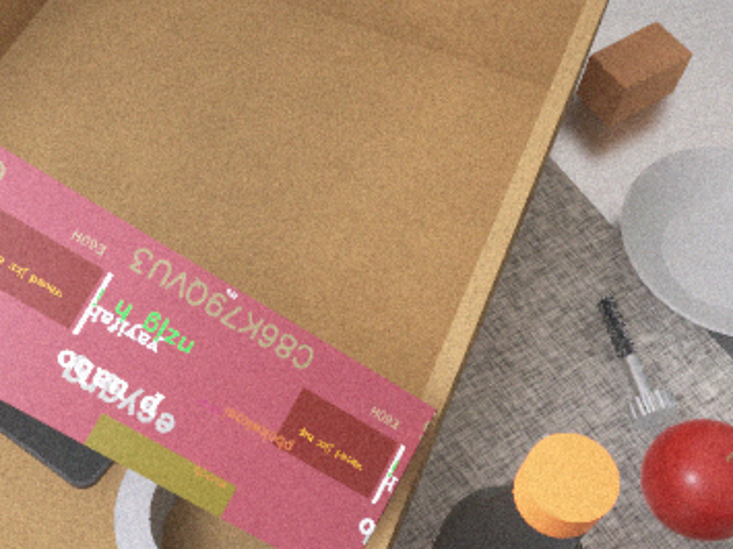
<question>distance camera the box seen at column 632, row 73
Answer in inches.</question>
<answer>25.9 inches</answer>
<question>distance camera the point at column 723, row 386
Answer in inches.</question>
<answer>22.7 inches</answer>
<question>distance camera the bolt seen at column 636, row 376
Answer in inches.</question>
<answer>21.8 inches</answer>
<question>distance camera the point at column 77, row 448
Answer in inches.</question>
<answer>20.2 inches</answer>
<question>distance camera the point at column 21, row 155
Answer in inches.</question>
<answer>24.9 inches</answer>
